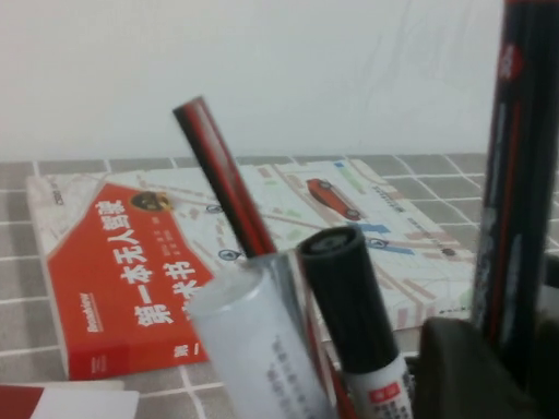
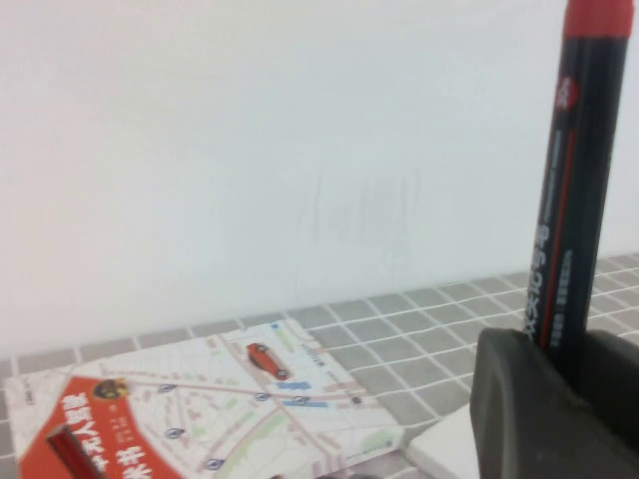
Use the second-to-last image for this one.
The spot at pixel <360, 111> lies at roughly 56 cm from the camera.
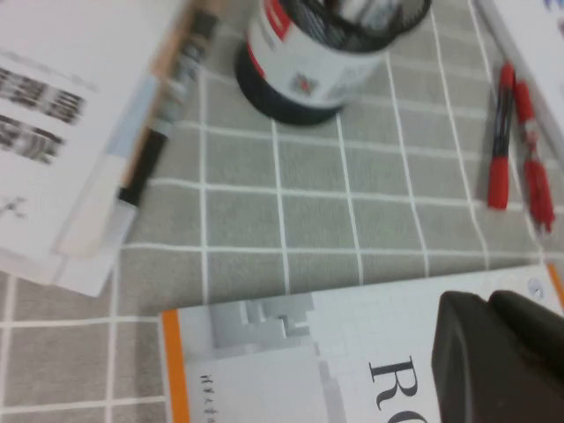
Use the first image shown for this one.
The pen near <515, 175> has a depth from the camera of 10 cm.
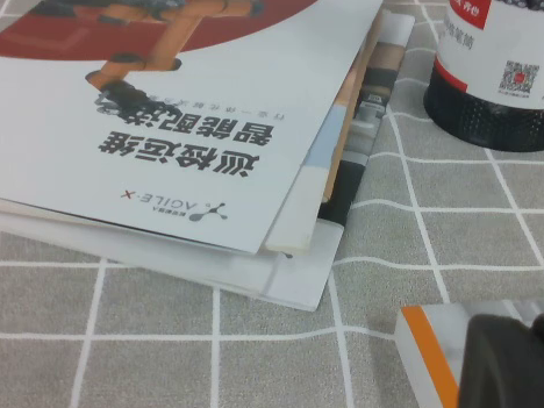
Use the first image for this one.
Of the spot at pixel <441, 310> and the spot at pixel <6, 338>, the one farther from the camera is the spot at pixel <441, 310>.
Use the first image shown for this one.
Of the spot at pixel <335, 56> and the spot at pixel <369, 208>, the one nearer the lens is the spot at pixel <369, 208>.
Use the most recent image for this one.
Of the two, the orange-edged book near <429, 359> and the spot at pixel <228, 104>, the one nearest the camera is the orange-edged book near <429, 359>.
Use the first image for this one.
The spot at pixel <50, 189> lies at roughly 42 cm from the camera.
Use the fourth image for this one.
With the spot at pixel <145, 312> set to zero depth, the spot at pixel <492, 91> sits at 8 cm.
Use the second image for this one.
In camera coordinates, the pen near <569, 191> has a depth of 10 cm.
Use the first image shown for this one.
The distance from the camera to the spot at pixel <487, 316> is 11 cm.
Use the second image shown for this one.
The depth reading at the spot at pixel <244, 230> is 58 cm.
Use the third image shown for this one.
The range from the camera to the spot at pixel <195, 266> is 29 cm.
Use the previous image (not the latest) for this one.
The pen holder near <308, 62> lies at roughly 30 cm from the camera.
